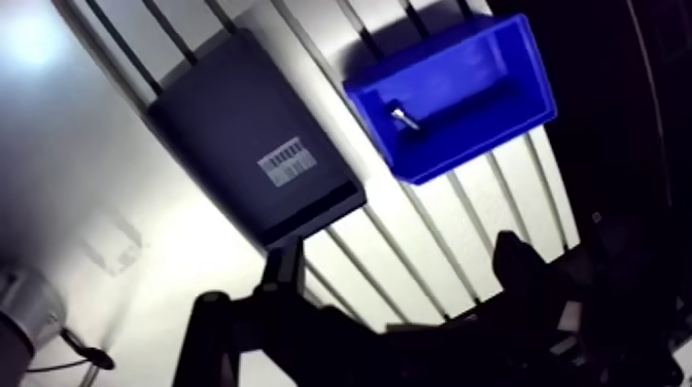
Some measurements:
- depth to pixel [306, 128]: 38.8 cm
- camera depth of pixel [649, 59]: 124.2 cm
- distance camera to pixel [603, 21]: 118.2 cm
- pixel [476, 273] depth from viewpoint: 49.2 cm
